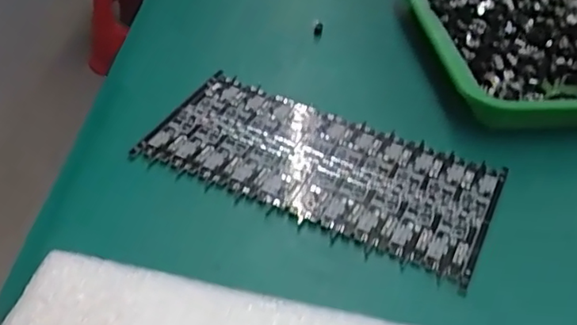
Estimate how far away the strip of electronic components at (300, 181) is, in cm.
29.4
